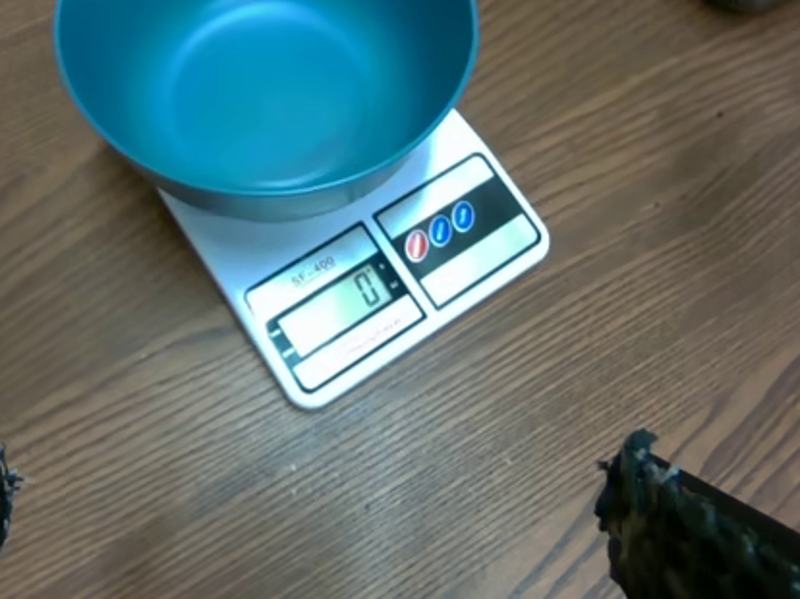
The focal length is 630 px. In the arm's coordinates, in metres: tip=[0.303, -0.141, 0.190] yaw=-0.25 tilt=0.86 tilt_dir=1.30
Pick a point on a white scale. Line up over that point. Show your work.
White scale: pixel (364, 296)
Where the gripper would land: (299, 505)
Gap right in the image ≈ 0.027 m
Gap up in the image ≈ 0.091 m
Image right, in the arm's axes = (cos(yaw), sin(yaw)) = (cos(-0.25), sin(-0.25)) = (0.969, -0.247)
Image up, in the arm's axes = (-sin(yaw), cos(yaw)) = (0.247, 0.969)
Move = gap right * image right + gap up * image up = 0.027 * (0.969, -0.247) + 0.091 * (0.247, 0.969) = (0.049, 0.082) m
Target = tip + move = (0.303, -0.141) + (0.049, 0.082) = (0.352, -0.059) m
Distance to move = sqrt(0.049^2 + 0.082^2) = 0.096 m
Lined up before the move (within 0.02 m)? 0.096 >= 0.02, so no
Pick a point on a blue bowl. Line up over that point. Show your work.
Blue bowl: pixel (265, 55)
Where the gripper would land: (299, 505)
Gap right in the image ≈ -0.022 m
Gap up in the image ≈ 0.208 m
Image right, in the arm's axes = (cos(yaw), sin(yaw)) = (cos(-0.25), sin(-0.25)) = (0.969, -0.247)
Image up, in the arm's axes = (-sin(yaw), cos(yaw)) = (0.247, 0.969)
Move = gap right * image right + gap up * image up = -0.022 * (0.969, -0.247) + 0.208 * (0.247, 0.969) = (0.030, 0.207) m
Target = tip + move = (0.303, -0.141) + (0.030, 0.207) = (0.333, 0.066) m
Distance to move = sqrt(0.030^2 + 0.207^2) = 0.209 m
Lined up before the move (within 0.02 m)? 0.209 >= 0.02, so no
